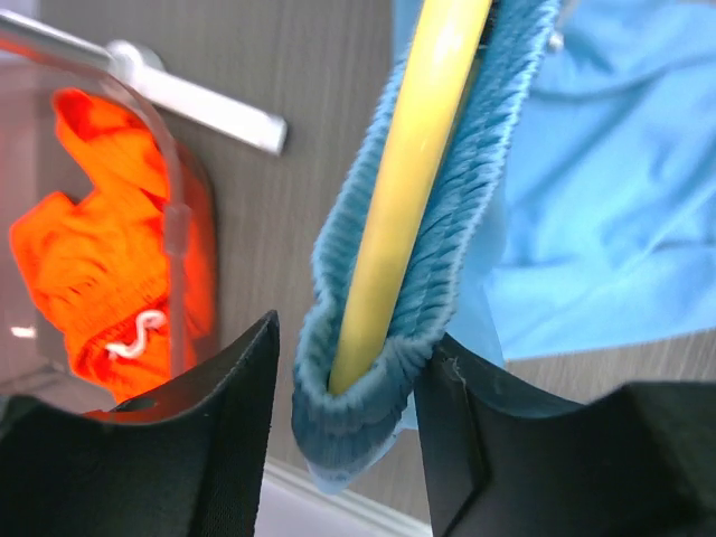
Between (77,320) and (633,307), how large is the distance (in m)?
0.50

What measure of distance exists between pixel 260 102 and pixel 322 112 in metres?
0.06

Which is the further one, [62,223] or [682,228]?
[62,223]

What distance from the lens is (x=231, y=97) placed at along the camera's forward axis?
407mm

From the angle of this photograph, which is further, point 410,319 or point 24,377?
point 24,377

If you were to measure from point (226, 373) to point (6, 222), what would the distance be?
1.870ft

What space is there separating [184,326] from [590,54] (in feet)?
1.19

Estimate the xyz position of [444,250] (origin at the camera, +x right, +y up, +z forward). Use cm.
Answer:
(2.1, 0.5, 10.8)

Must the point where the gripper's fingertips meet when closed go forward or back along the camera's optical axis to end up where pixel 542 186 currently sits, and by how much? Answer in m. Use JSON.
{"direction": "forward", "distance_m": 0.160}

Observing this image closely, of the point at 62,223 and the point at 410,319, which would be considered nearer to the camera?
the point at 410,319

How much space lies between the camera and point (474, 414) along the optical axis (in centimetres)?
7.6

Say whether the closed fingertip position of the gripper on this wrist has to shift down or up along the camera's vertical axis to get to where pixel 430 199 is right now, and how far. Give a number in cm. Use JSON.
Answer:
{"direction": "up", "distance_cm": 3.7}

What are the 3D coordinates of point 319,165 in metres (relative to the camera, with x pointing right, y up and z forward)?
(-0.035, 0.092, 0.383)

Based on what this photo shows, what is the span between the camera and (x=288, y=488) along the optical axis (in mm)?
457

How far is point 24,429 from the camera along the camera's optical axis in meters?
0.04

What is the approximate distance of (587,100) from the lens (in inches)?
11.43

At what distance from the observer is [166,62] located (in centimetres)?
42.8

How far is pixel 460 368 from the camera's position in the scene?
97 mm

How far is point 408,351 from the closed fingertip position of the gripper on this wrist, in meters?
0.04

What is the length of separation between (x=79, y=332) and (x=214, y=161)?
8.86 inches

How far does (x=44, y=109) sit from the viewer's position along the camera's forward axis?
0.42 metres

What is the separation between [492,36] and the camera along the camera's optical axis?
0.374 ft

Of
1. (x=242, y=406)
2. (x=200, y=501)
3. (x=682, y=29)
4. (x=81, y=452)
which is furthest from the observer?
(x=682, y=29)

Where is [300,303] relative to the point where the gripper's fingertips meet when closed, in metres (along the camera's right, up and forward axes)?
(-0.052, -0.012, 0.264)

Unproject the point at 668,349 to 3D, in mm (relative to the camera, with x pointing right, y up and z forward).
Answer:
(217, -55, 305)

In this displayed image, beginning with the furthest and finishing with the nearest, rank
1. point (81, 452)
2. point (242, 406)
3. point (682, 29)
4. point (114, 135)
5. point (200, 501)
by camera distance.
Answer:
point (114, 135) > point (682, 29) > point (242, 406) > point (200, 501) > point (81, 452)

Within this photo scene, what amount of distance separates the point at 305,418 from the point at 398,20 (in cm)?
31.7
